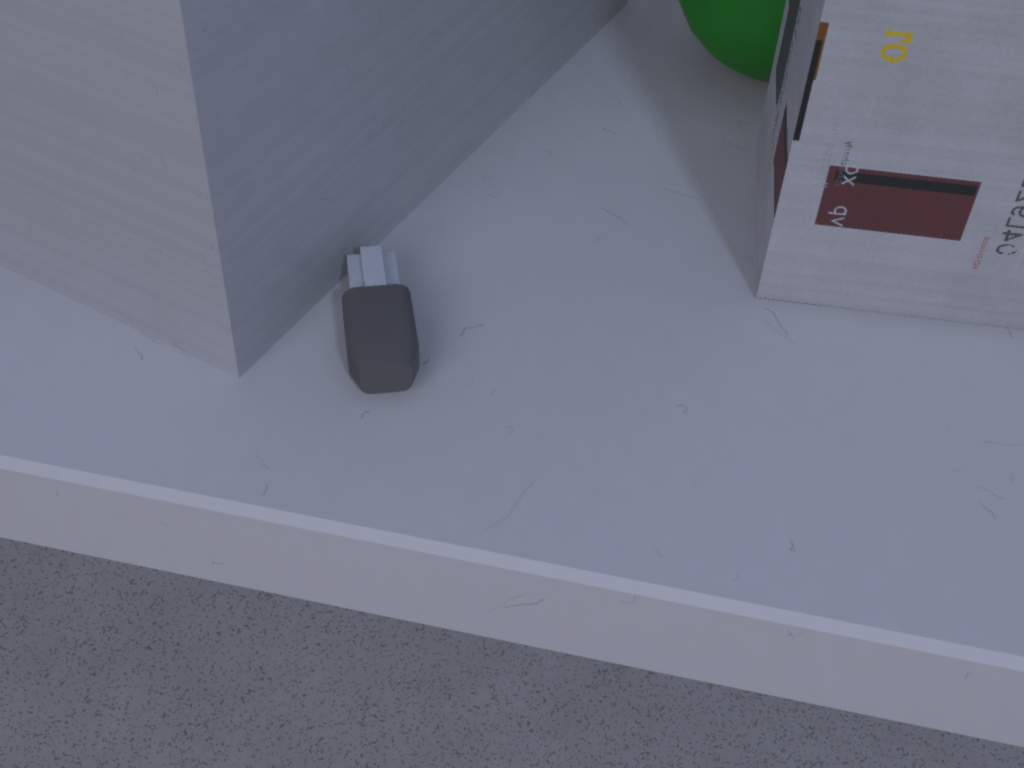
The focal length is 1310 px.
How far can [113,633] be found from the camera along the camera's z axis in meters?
1.08

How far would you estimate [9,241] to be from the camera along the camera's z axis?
1.022ft

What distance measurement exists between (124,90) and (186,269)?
0.140 ft

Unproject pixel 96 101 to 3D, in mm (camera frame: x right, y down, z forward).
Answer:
(-83, -56, 260)

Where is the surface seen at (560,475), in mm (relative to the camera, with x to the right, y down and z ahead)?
(10, 20, 281)

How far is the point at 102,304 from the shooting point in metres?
0.31

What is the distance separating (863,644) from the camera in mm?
258

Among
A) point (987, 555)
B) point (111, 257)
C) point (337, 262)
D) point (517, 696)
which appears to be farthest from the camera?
point (517, 696)

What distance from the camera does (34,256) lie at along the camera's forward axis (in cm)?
31.0

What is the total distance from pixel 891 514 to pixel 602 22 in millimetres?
199

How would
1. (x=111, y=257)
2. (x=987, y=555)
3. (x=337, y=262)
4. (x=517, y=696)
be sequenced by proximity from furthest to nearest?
(x=517, y=696), (x=337, y=262), (x=111, y=257), (x=987, y=555)

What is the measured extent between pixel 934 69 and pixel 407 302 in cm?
12.4

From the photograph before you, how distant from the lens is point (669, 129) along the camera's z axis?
373 millimetres

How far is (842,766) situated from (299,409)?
0.84 m

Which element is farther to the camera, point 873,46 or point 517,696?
point 517,696

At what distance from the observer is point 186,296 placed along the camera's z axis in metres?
0.29

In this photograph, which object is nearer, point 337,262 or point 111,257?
point 111,257

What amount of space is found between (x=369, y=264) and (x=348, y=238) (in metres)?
0.01

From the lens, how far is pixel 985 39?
26.6cm

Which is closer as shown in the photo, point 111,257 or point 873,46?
point 873,46

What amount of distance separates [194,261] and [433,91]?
3.28 inches

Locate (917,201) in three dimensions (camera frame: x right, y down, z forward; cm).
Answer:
(9.2, -4.1, 29.6)

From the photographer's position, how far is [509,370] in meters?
0.30
